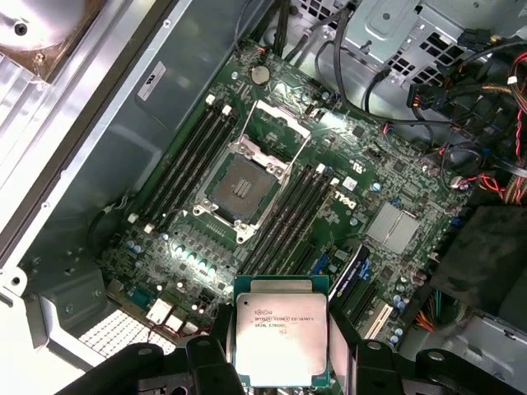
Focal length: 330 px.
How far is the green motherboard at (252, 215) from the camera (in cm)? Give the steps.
True span: about 30.8 cm
Edge pixels: (162, 158), (403, 311)
Span in the image = sqrt((403 - 162)^2 + (311 - 158)^2) = 285 px
Depth = focal length * true span / span in the image = 330 * 30.8 / 285 = 35.7 cm
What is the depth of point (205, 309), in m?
0.347
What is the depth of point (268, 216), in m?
0.351
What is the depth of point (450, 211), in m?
0.354
